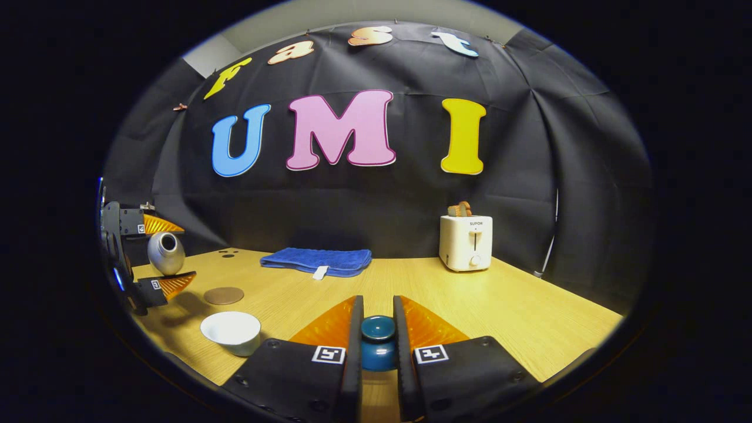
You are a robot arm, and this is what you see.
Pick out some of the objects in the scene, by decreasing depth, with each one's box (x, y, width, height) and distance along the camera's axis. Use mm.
- blue letter: [212, 104, 59, 73]; 574 mm
- yellow letter: [441, 99, 45, 75]; 570 mm
- pink letter: [287, 90, 109, 80]; 559 mm
- blue towel: [260, 247, 111, 30]; 552 mm
- white toaster: [439, 216, 53, 55]; 457 mm

